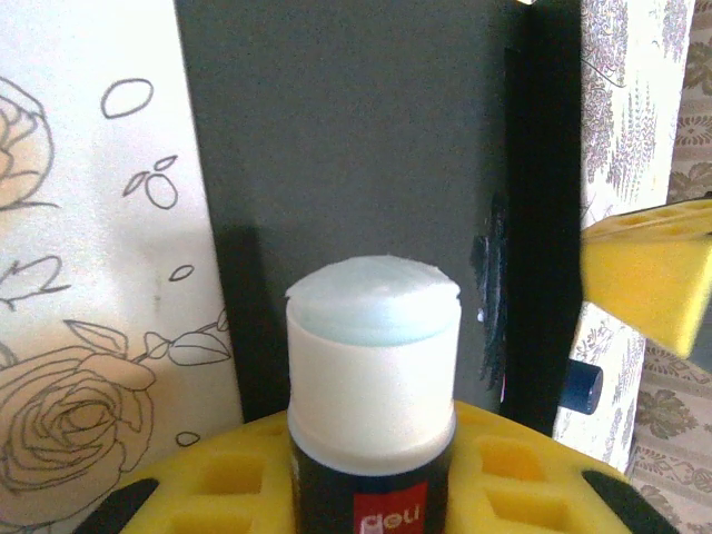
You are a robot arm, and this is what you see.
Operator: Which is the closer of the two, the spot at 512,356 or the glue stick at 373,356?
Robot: the glue stick at 373,356
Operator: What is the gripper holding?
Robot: a glue stick
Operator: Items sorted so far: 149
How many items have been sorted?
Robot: 149 items
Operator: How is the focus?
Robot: somewhat soft and grainy
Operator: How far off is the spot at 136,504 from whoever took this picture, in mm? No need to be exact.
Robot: approx. 59 mm
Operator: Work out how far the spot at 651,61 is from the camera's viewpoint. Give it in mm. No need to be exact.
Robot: approx. 319 mm
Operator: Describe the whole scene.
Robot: A white and dark glue stick stands upright at the bottom centre, between yellow gripper parts. Behind it is a dark grey, flat-sided surface, with a pale surface showing rose line drawings on the left. On the right are another yellow piece, a dark blue cylindrical end and patterned fabric or paper.
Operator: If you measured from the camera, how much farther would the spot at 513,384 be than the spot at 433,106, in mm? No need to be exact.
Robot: approx. 57 mm
